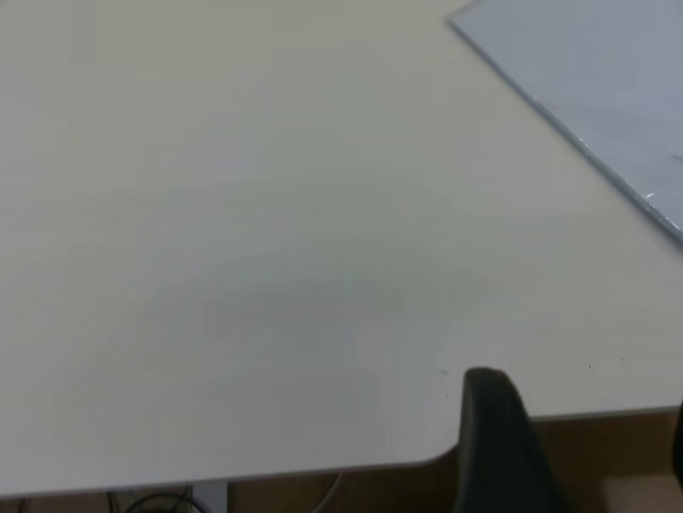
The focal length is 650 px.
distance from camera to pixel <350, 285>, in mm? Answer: ~502 millimeters.
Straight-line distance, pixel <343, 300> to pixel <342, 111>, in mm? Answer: ~178 millimeters.
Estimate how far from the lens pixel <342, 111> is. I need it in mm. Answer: ~572 millimeters.
